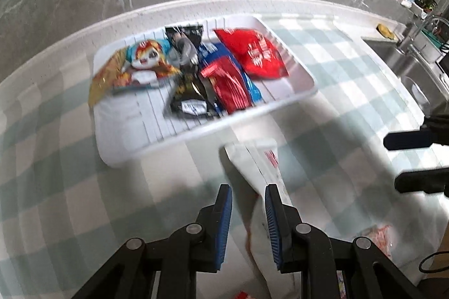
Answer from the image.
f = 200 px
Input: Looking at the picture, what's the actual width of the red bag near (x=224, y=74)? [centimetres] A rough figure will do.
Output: 3 cm
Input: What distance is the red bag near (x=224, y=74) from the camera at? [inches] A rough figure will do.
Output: 8 in
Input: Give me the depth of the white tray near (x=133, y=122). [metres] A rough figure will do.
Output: 0.20 m
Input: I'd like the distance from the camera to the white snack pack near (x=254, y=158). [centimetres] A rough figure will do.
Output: 19 cm
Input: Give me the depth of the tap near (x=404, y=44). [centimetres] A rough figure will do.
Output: 65 cm
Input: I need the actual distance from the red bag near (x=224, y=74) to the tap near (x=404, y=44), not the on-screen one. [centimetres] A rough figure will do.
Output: 98 cm
